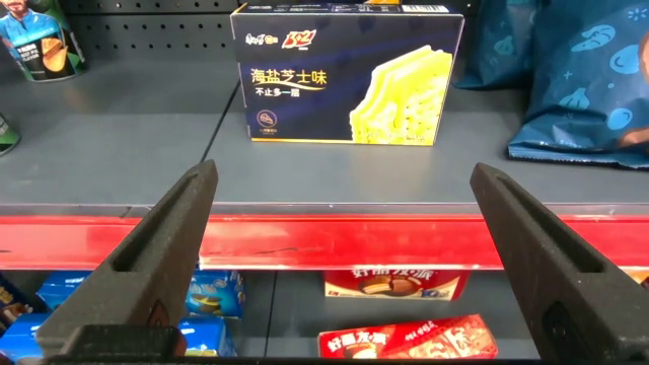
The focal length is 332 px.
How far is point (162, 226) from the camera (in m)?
0.090
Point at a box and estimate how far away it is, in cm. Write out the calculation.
Position in the image: (350, 76)
Edges: (238, 70), (451, 75)
Size in the image = √((451 - 238)² + (75 - 70)²) = 213 px
Real size ≈ 18.3 cm
Distance from the camera = focal length · real size / size in the image = 332 · 18.3 / 213 = 28.5 cm
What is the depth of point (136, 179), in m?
0.267
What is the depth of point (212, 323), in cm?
48.7
